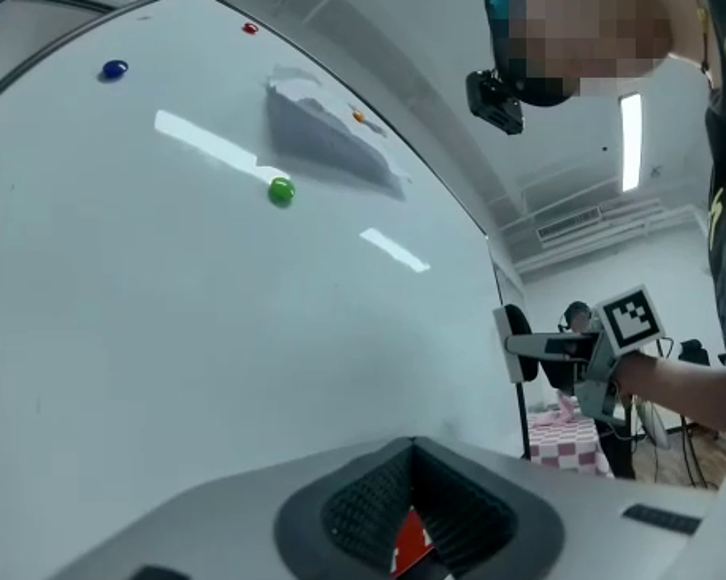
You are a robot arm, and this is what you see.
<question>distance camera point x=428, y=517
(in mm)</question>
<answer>70 millimetres</answer>
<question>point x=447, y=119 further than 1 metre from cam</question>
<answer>yep</answer>
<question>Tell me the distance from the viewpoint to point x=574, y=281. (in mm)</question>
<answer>2664 millimetres</answer>
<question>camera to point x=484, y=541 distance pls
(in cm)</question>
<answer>4.2 centimetres</answer>
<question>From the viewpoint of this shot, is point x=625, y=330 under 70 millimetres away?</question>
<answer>nope</answer>
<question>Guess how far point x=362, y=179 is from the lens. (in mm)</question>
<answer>407 millimetres</answer>
